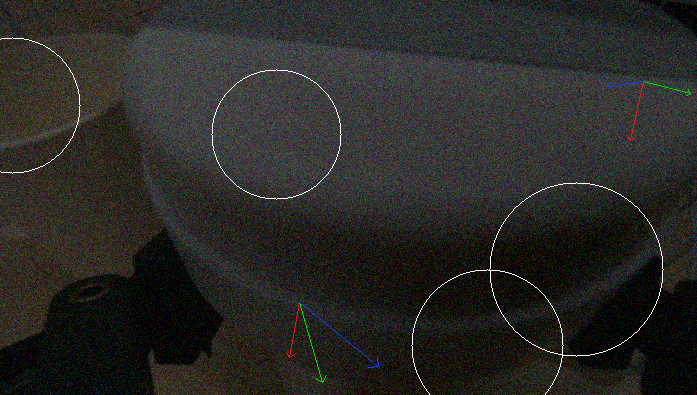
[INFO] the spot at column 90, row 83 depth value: 168 mm
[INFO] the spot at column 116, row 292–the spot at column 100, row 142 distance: 83 mm
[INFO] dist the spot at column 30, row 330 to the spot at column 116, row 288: 150 mm
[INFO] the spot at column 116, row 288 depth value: 67 mm
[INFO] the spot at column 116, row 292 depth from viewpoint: 66 mm
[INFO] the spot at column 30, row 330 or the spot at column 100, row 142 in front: the spot at column 100, row 142
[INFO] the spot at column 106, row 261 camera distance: 165 mm
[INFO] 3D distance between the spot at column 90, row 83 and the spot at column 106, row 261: 84 mm
